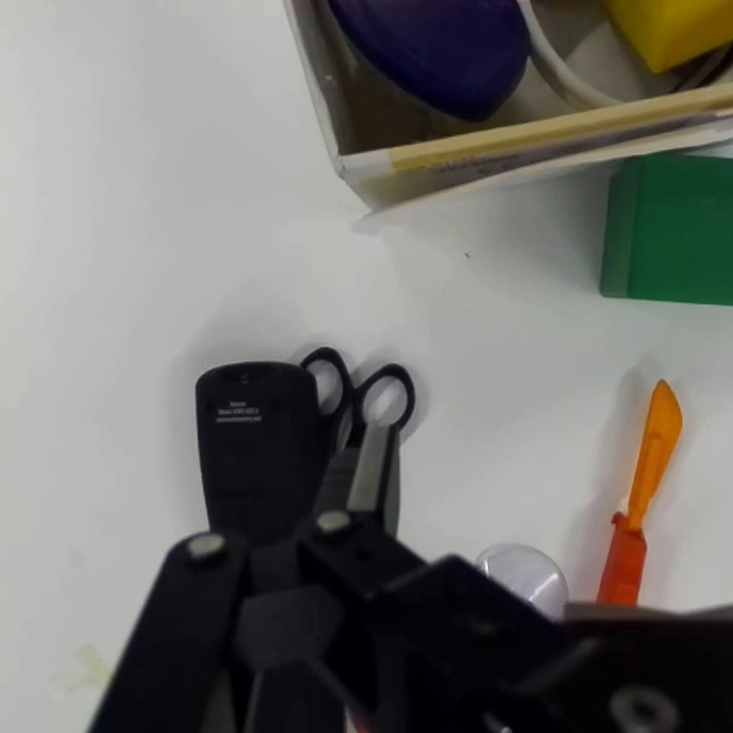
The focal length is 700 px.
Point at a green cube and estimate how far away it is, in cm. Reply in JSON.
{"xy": [705, 232], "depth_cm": 23.7}
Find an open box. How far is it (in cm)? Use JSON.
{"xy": [519, 148], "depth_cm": 19.6}
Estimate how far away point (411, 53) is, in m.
0.211
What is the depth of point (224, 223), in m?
0.287
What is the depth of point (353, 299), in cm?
29.0
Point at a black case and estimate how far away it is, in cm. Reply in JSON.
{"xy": [257, 438], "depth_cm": 26.5}
